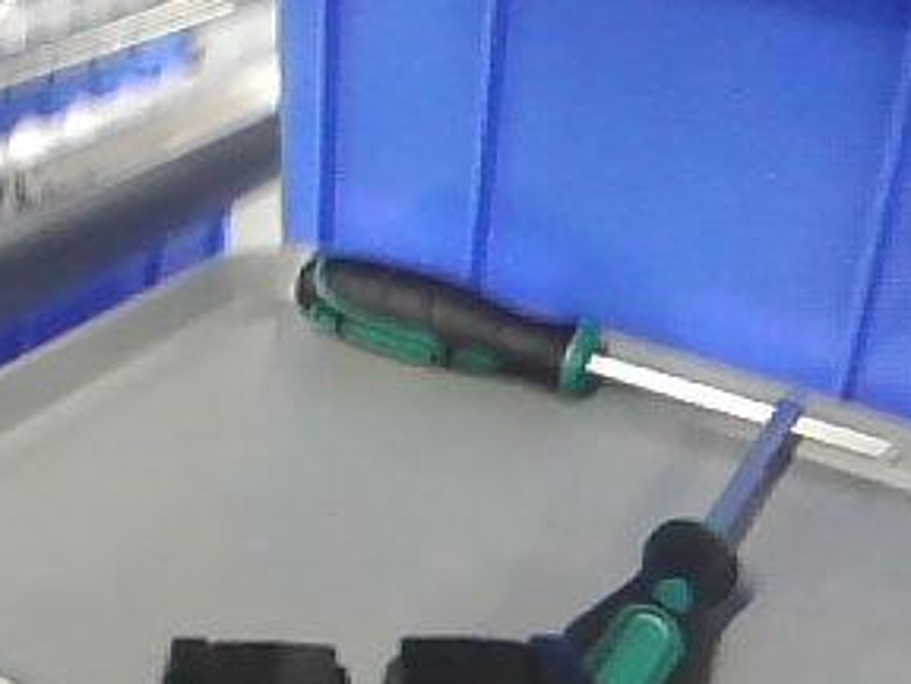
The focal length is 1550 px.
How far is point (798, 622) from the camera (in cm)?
42.2
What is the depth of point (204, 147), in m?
0.67
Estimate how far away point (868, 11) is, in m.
0.45
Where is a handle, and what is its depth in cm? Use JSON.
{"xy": [403, 311], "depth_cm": 53.5}
